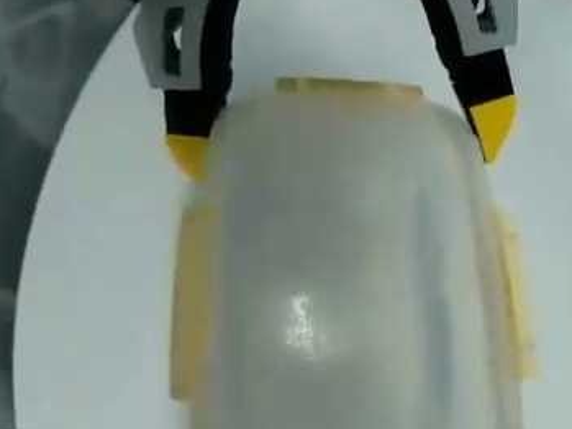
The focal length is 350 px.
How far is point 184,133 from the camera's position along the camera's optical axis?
0.480ft

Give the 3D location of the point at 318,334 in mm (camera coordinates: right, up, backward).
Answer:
(10, -39, -107)

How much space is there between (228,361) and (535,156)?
24.8 centimetres

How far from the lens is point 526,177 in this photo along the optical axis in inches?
7.94

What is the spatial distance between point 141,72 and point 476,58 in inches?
9.96

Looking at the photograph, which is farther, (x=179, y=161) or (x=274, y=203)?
(x=179, y=161)

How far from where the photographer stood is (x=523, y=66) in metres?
0.26

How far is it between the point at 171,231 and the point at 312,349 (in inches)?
4.69

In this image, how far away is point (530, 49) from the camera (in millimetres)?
281

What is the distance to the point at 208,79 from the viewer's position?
0.13 m

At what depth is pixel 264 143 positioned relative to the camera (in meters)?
0.13

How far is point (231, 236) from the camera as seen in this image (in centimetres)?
12.2

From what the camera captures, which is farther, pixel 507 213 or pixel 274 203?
pixel 507 213

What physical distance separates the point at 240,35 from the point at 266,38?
0.080 feet

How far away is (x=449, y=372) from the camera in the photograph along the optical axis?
3.82 inches

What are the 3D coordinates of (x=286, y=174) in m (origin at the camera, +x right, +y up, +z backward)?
(0.000, 0.015, -0.128)

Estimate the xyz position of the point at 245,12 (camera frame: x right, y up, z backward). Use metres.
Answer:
(-0.048, 0.195, -0.292)

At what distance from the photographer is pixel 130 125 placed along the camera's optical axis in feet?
0.76

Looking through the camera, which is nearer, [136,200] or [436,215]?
[436,215]

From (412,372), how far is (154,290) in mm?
138

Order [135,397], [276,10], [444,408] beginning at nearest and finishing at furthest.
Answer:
[444,408]
[135,397]
[276,10]

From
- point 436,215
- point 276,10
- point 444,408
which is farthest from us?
point 276,10

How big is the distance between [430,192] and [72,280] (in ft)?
0.66
